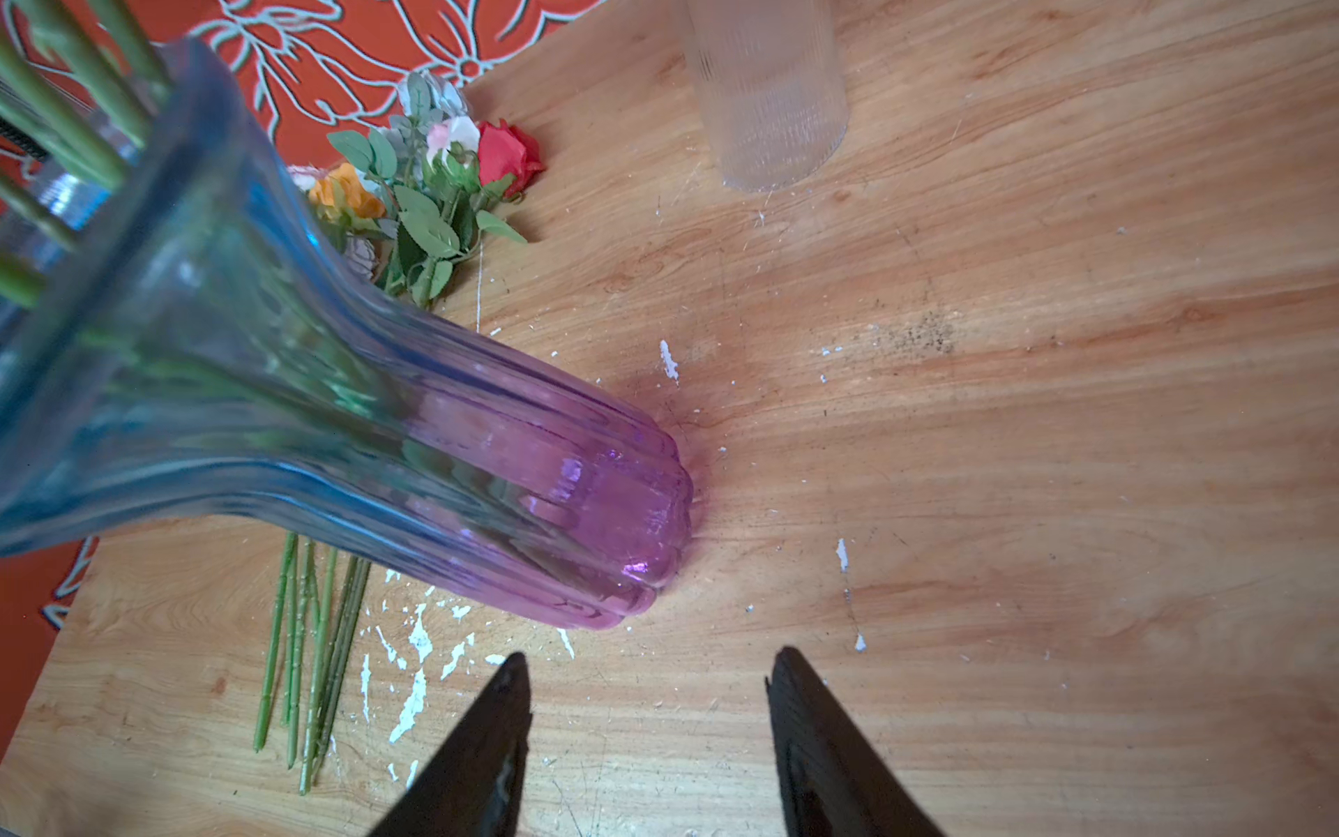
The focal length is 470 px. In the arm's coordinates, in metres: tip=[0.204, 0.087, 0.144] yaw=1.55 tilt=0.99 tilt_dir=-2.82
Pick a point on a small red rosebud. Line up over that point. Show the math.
Small red rosebud: pixel (508, 152)
Going straight down, the gripper lands at: (787, 652)
Offset right in the image ≈ -0.176 m
Offset up in the image ≈ 0.346 m
Image right, in the arm's axes = (cos(yaw), sin(yaw)) = (cos(1.55), sin(1.55)) = (0.021, 1.000)
Image up, in the arm's axes = (-sin(yaw), cos(yaw)) = (-1.000, 0.021)
Move = offset right × image right + offset up × image up = -0.176 × (0.021, 1.000) + 0.346 × (-1.000, 0.021) = (-0.350, -0.169) m
New position = tip + move = (0.204, 0.087) + (-0.350, -0.169) = (-0.146, -0.082) m
Distance to move = √((-0.350)² + (-0.169)²) = 0.389 m
Already lined up (within 0.02 m)? 0.389 ≥ 0.02, so no
